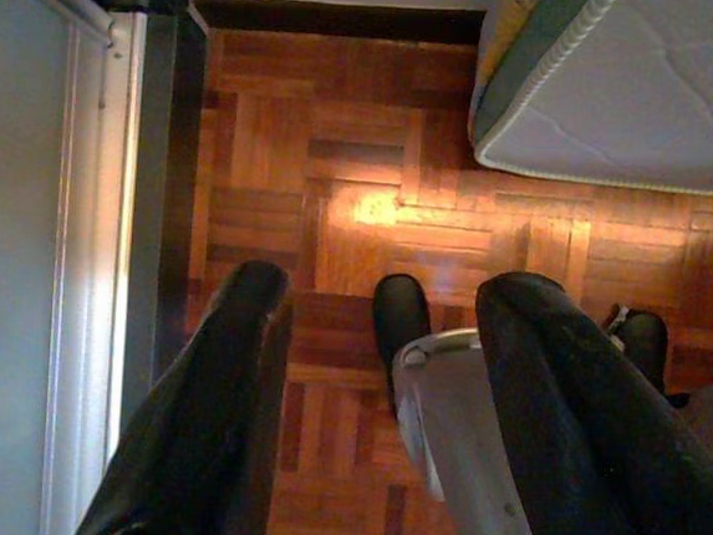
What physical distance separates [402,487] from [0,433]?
1.540ft

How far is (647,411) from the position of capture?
63 millimetres

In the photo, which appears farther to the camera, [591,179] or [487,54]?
[591,179]

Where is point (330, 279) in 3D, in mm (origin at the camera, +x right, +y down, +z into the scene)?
(-35, 16, 661)

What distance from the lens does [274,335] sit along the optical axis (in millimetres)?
81

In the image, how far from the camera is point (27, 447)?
19.77 inches

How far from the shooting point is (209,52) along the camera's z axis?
0.643 meters

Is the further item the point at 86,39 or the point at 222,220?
the point at 222,220

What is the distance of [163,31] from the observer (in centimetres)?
54.9

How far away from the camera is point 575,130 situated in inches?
15.64

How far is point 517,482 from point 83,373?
1.833 feet

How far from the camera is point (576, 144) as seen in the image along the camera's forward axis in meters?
0.441

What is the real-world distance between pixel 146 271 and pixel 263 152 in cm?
21.7

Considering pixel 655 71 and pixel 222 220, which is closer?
pixel 655 71

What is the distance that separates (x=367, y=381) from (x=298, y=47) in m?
0.447

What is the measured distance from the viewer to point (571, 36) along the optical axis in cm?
25.6

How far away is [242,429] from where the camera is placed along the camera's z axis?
60 mm

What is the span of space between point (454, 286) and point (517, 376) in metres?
0.579

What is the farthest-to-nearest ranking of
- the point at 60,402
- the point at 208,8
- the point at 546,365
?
the point at 208,8 → the point at 60,402 → the point at 546,365

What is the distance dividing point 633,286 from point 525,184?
0.191 metres

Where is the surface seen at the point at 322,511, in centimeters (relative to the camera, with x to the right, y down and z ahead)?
(-4.6, 33.3, 67.9)

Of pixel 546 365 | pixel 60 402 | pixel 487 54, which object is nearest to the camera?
pixel 546 365

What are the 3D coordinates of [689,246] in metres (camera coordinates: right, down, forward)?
(0.427, -0.026, 0.642)
